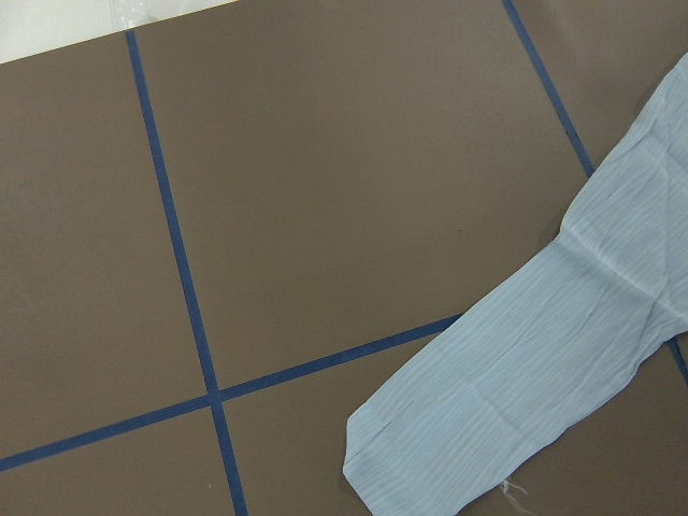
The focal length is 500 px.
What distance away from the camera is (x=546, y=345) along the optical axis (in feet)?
1.45

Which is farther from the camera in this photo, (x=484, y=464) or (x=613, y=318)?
(x=613, y=318)

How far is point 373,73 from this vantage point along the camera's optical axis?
0.52m

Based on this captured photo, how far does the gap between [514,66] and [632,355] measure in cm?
30.8

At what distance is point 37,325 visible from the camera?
17.83 inches

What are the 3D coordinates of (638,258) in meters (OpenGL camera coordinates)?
(0.272, 0.002, -0.463)

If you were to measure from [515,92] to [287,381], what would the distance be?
36.5cm

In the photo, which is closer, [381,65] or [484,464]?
[484,464]

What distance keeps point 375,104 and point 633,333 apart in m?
0.33

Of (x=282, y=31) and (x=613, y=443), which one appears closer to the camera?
(x=613, y=443)

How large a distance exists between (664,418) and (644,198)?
20.3 centimetres

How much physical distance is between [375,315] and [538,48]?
333 millimetres

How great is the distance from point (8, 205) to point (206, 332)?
237 millimetres

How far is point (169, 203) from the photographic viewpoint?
48.3cm

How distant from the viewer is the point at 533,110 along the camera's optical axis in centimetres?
50.7

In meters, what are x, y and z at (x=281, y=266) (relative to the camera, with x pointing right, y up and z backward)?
(-0.059, -0.005, -0.466)

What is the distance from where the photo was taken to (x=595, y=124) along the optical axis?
0.50m

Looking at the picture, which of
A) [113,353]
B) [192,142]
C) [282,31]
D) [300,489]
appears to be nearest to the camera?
[300,489]

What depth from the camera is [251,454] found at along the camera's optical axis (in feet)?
1.39

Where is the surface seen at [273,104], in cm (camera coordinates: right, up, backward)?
(-7.2, 16.0, -51.1)

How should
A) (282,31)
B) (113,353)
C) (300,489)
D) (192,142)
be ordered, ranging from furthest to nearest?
(282,31), (192,142), (113,353), (300,489)

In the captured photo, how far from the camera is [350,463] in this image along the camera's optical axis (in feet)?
1.37

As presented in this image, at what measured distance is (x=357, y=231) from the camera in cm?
47.4
